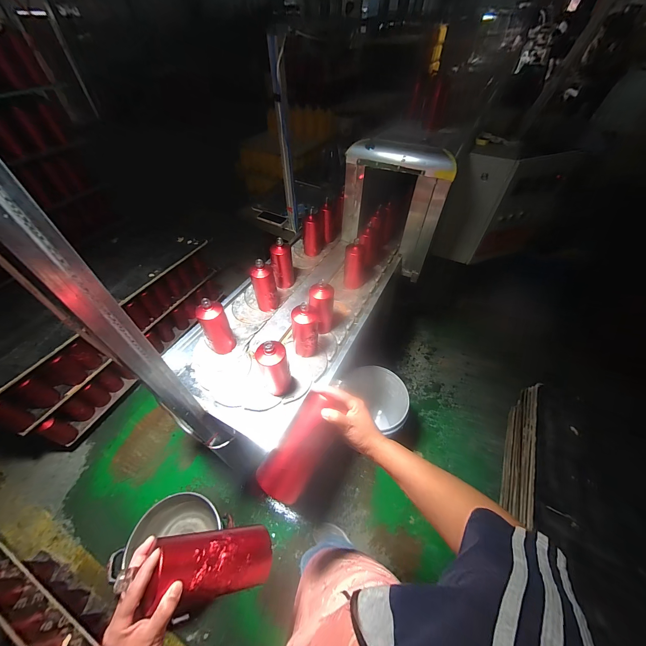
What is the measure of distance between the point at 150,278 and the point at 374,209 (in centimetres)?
115.1

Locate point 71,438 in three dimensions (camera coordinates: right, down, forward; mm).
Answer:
(-1151, 528, 1273)

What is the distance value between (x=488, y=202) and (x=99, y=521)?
2.117 m

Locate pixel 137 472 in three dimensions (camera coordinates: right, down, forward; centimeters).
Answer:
(-86.2, 69.8, 129.3)

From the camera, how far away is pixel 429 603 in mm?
205

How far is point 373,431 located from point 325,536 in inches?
37.63

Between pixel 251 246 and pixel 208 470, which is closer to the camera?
pixel 208 470

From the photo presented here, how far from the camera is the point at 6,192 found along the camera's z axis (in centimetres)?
31.2

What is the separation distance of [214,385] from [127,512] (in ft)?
2.713

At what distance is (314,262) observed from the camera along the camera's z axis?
1283 millimetres

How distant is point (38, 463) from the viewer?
1299 millimetres

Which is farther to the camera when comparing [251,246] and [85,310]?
[251,246]

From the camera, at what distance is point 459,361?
1.723 metres

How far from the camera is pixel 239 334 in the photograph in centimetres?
99.4

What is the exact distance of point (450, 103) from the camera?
3.499ft

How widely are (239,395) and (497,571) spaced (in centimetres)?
74.1

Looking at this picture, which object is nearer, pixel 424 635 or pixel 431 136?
pixel 424 635

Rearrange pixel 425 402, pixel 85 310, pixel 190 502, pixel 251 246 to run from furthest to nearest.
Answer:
1. pixel 251 246
2. pixel 425 402
3. pixel 190 502
4. pixel 85 310

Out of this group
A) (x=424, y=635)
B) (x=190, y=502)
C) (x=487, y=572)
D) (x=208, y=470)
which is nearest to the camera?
(x=424, y=635)

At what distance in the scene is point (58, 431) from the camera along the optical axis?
47.76 inches

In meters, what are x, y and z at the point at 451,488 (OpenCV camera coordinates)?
(0.172, 0.222, 0.373)

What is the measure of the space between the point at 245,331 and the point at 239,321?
5.9 cm

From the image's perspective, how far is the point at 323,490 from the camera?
4.166ft
